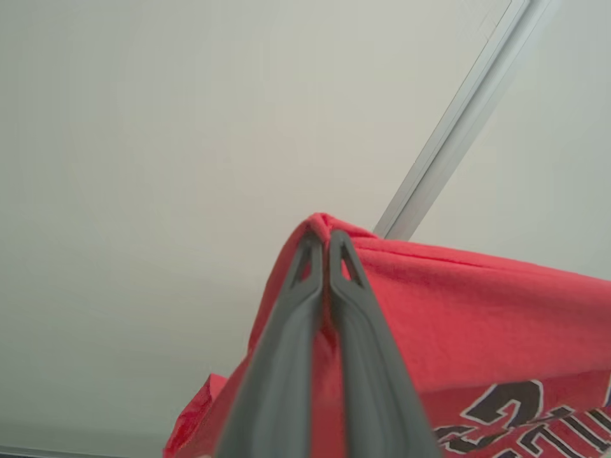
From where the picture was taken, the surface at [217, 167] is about 406 millimeters away.
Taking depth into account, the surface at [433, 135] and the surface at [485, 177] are 123 millimeters apart.
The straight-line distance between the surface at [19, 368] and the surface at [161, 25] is 508 millimeters.
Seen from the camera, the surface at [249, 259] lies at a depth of 464 millimeters.
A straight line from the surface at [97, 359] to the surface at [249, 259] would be 271 millimeters long.
